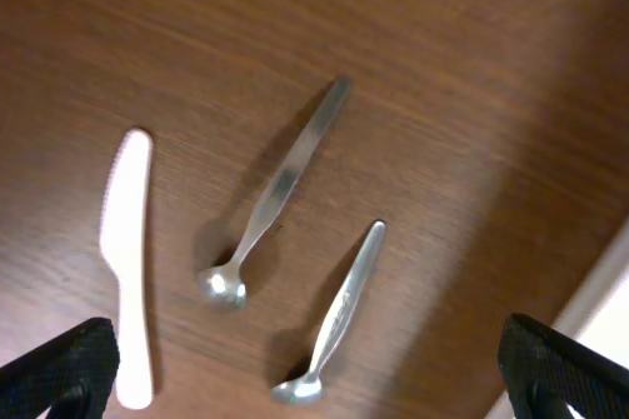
<question>Shove the white plastic knife @ 123,229 away from the spoon @ 300,392: does it go right or left in this picture?</question>
<answer>Left.</answer>
<question>To stop the spoon @ 300,392 from being pushed sideways into the white plastic knife @ 123,229, which side of the spoon @ 300,392 should a stopper go on, left or right, as the camera sees it?</question>
<answer>Left.</answer>
<question>Someone who gets it right says the handle @ 133,380 is on which side of the gripper in the camera view, left or right?</question>
<answer>Left.</answer>
